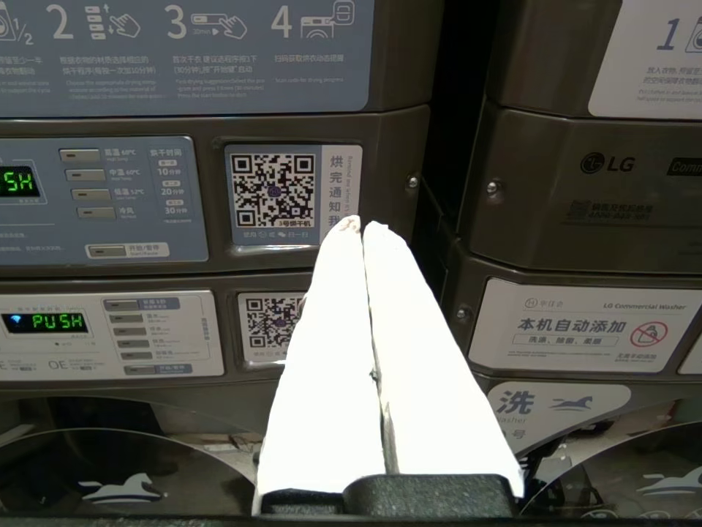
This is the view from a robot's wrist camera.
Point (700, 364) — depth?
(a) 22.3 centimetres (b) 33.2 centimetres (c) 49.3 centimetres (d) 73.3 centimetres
c
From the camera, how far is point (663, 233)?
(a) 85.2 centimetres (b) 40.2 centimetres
b
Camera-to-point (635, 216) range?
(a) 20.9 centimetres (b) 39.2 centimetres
b
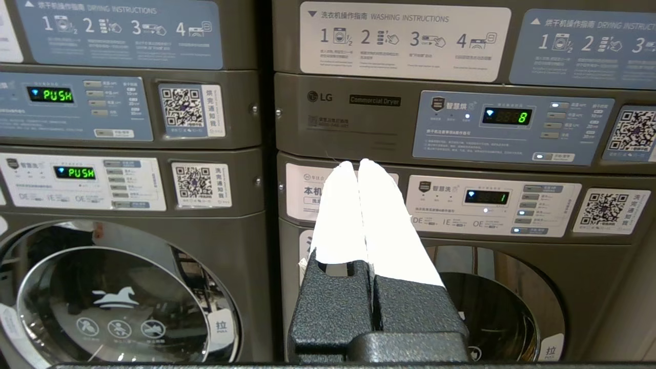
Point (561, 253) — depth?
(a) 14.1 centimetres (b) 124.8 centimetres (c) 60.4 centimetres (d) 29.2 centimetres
c
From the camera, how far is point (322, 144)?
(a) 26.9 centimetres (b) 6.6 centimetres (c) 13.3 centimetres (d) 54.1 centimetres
d
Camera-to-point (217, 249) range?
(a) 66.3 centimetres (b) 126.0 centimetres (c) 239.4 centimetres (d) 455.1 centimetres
a
